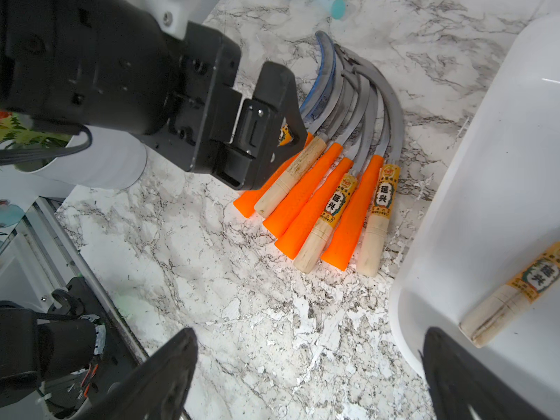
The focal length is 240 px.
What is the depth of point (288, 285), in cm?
30.0
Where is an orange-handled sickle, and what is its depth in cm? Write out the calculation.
Position in the image: (338, 254)
Endpoints: (332, 264), (381, 168)
Size in pixels = √((381 − 332)² + (264 − 168)²) = 108 px
Actual size ≈ 13.0 cm
Depth = focal length × actual size / size in pixels = 240 × 13.0 / 108 = 28.9 cm
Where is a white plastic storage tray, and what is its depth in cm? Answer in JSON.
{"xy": [517, 188], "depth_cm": 26.0}
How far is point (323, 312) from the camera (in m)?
0.281
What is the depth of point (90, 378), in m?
0.313
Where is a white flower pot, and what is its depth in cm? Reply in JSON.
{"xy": [109, 165], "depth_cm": 35.3}
